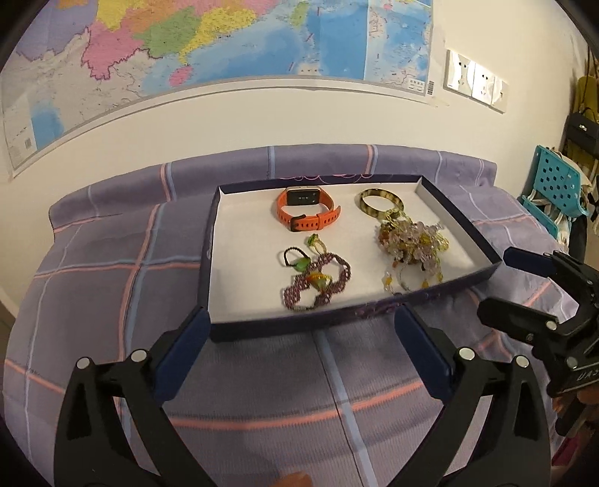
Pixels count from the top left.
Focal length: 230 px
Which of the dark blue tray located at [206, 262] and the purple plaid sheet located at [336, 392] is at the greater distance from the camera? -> The dark blue tray
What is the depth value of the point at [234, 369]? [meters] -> 0.143 m
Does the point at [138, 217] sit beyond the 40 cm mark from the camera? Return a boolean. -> False
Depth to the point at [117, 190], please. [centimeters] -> 28.7 cm
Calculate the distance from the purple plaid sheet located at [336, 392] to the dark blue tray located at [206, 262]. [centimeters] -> 14.5 cm
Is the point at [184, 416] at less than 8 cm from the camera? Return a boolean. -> False
